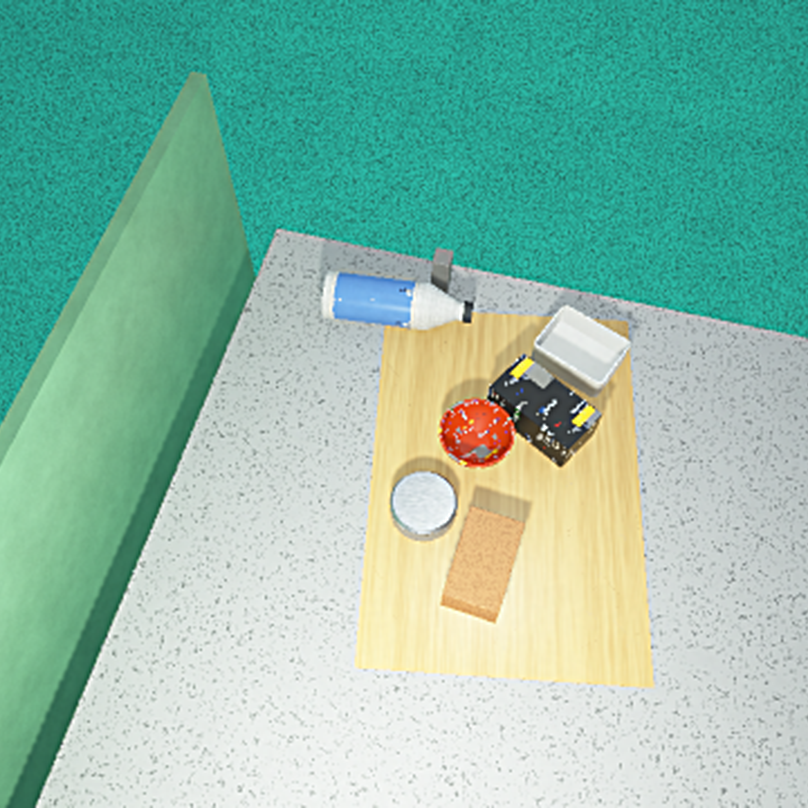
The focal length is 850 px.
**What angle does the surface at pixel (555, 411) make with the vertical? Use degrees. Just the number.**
90

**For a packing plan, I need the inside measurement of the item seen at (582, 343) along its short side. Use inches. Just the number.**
3.1

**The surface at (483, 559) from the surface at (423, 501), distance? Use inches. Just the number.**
4.2

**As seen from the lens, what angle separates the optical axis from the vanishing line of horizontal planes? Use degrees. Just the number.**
62

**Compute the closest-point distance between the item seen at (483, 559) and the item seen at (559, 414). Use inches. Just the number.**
4.3

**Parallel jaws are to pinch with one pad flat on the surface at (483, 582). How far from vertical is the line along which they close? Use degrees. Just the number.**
0

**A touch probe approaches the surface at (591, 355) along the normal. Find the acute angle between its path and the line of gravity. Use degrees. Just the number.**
1

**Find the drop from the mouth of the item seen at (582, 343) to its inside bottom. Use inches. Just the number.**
1.5

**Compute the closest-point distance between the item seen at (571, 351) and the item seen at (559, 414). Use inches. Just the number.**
1.2

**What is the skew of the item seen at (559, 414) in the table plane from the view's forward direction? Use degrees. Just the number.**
47

